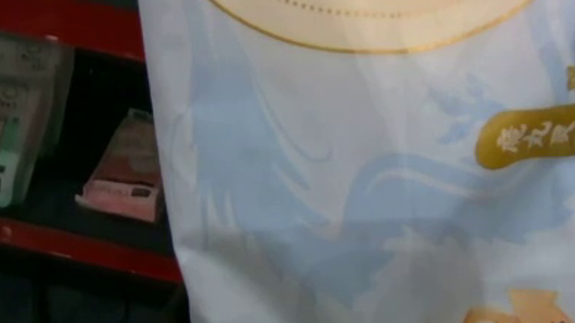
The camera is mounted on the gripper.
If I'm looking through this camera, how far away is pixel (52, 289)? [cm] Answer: Around 109.1 centimeters.
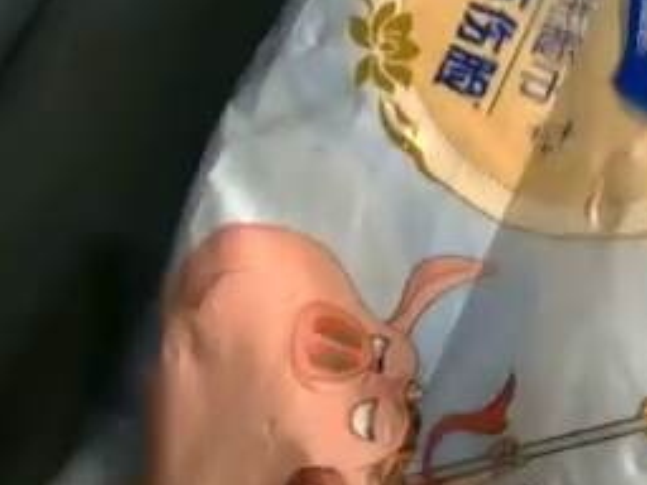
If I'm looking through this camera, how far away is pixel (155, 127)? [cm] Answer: Around 22.5 centimeters.
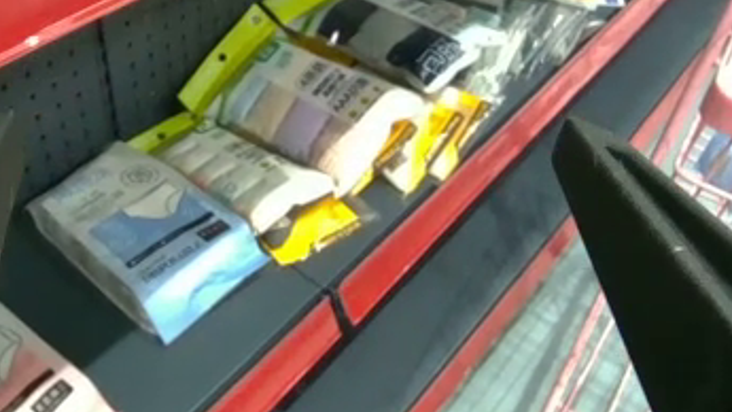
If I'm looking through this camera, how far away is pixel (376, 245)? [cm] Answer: Around 65.5 centimeters.
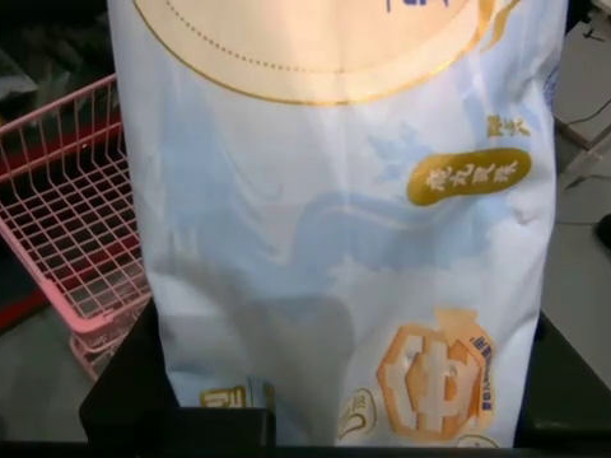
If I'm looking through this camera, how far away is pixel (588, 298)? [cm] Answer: Around 143.5 centimeters.
